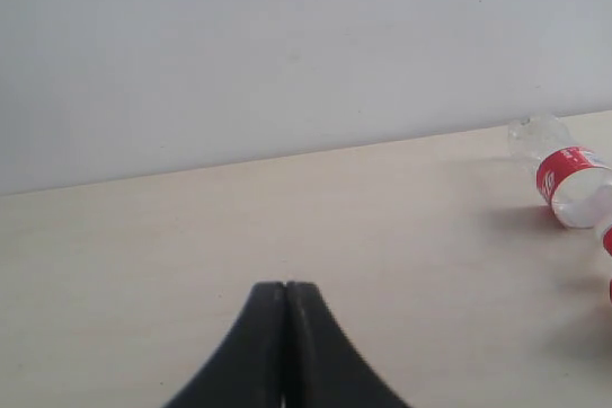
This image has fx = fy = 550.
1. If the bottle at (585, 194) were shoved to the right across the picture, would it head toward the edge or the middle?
the edge
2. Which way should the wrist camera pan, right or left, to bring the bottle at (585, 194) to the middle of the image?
right
